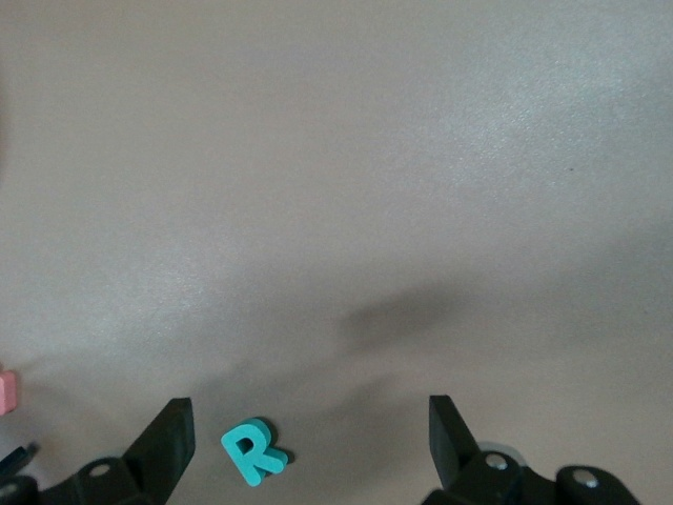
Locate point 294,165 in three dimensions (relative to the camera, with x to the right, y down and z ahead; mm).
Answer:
(-23, -47, 216)

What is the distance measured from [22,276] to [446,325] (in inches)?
10.08

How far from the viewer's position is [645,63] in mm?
185

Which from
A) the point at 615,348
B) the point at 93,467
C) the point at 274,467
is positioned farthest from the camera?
the point at 274,467

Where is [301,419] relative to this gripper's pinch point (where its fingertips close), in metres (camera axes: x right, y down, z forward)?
(-0.010, 0.033, 0.063)

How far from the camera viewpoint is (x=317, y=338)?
222 mm

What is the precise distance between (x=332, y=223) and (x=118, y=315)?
141 mm

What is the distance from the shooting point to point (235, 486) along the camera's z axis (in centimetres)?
23.8

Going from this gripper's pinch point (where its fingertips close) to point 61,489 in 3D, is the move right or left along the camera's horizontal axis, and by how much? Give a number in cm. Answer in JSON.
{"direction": "left", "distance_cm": 6.0}

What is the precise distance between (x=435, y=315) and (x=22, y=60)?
0.28 metres

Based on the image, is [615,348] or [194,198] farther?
[194,198]

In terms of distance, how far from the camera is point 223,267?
227 millimetres

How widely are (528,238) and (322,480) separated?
172 mm

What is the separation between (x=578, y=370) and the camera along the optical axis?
200 mm

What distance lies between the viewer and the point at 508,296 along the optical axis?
0.666 feet

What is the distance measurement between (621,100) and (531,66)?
0.04 m

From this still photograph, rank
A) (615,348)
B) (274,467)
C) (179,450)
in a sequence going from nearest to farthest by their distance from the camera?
(179,450) < (615,348) < (274,467)

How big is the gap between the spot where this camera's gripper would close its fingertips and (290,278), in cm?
7.6

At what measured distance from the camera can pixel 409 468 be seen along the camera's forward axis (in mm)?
219

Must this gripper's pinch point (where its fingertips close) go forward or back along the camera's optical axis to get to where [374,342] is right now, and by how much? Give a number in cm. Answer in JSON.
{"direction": "forward", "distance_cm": 5.3}

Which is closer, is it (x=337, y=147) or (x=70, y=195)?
(x=337, y=147)

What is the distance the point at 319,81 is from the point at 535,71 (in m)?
0.11

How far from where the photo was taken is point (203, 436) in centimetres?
23.9

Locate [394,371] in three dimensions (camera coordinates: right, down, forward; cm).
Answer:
(3.0, 6.2, 21.6)

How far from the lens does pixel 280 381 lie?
22.7 cm

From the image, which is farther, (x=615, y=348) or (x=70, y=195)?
(x=70, y=195)

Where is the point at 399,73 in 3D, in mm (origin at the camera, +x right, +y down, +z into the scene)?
(30, -91, 203)
